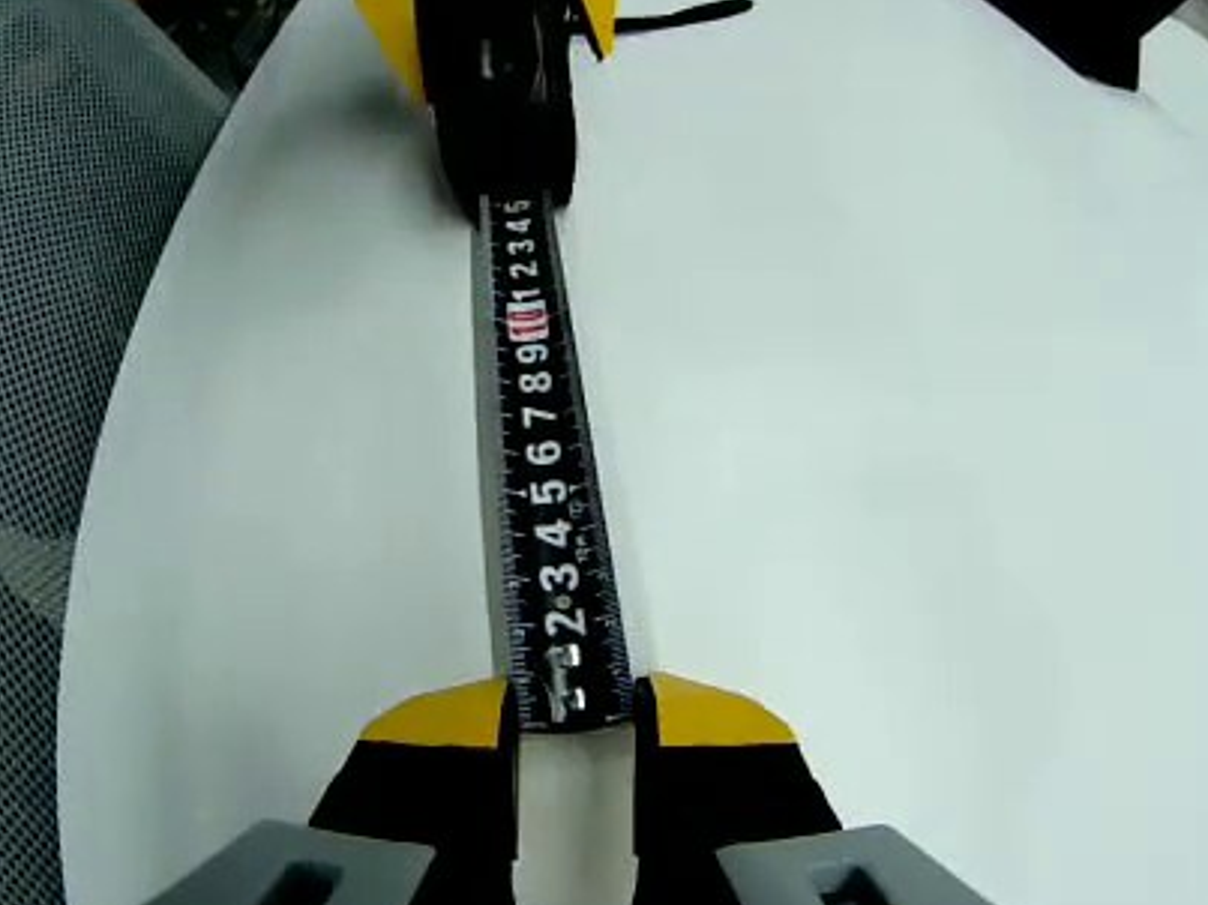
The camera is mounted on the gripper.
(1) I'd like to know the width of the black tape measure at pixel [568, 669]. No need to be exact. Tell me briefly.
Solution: Close to 1 in.
